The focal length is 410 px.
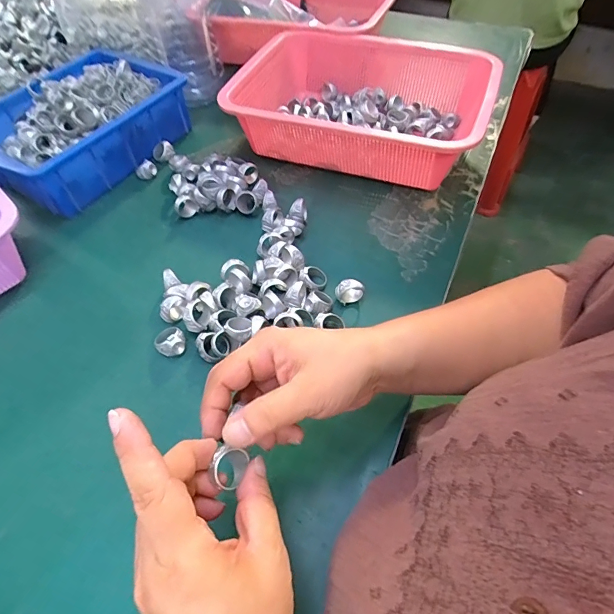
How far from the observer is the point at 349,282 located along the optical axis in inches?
15.02

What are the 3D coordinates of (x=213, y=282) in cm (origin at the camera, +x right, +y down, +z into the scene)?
(-9.5, -2.5, 41.8)

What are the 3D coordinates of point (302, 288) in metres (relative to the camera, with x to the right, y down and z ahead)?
(-0.004, -0.017, 0.395)

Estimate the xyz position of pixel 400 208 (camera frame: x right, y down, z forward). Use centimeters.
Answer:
(10.8, -11.4, 47.4)

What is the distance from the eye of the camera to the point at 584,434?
169 mm

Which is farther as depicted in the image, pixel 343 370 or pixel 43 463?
pixel 43 463

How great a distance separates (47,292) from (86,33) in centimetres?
39.5

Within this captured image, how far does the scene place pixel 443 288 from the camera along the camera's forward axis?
409mm

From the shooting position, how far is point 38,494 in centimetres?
30.9

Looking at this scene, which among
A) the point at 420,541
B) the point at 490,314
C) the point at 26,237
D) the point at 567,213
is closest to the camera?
the point at 420,541

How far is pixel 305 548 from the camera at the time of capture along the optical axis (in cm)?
27.8

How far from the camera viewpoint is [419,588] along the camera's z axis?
0.599 ft

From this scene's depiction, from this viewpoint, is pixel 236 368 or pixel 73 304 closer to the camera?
pixel 236 368

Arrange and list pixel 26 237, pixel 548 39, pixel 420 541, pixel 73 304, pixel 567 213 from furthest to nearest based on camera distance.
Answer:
pixel 567 213, pixel 548 39, pixel 26 237, pixel 73 304, pixel 420 541

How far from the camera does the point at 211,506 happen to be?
0.233 metres

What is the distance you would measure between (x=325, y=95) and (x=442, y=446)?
0.521m

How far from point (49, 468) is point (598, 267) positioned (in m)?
0.434

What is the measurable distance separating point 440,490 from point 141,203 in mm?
448

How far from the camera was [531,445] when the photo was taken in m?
0.180

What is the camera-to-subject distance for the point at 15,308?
0.407 m

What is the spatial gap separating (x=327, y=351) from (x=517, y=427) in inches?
4.20

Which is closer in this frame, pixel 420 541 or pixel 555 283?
pixel 420 541

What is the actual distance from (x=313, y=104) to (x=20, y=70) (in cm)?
42.6
